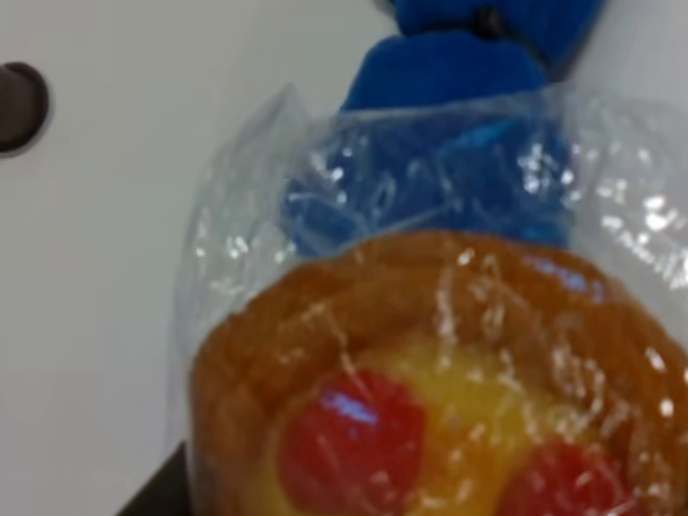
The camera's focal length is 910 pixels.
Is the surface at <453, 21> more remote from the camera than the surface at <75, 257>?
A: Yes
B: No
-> B
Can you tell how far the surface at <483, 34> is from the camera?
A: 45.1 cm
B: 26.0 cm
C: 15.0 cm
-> B
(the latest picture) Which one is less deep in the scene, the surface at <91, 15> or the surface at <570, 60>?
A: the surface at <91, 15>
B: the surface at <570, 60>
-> B
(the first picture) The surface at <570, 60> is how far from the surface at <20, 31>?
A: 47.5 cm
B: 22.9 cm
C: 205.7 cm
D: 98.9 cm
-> B
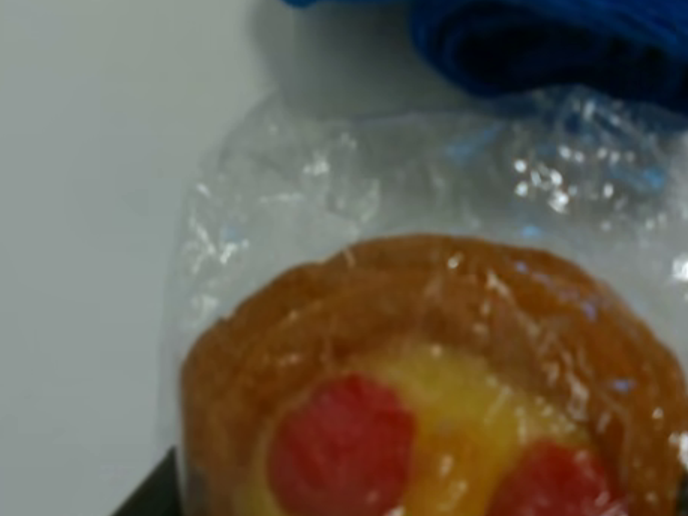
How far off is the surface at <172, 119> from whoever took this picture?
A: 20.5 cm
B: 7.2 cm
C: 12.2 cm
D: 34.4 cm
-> A
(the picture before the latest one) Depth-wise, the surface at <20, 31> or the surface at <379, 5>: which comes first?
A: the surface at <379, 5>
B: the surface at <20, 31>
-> A
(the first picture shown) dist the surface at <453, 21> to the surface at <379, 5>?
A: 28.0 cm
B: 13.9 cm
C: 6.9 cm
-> C
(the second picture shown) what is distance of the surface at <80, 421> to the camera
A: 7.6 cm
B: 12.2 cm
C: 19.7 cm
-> C
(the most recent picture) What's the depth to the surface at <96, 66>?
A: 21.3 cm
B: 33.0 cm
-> A
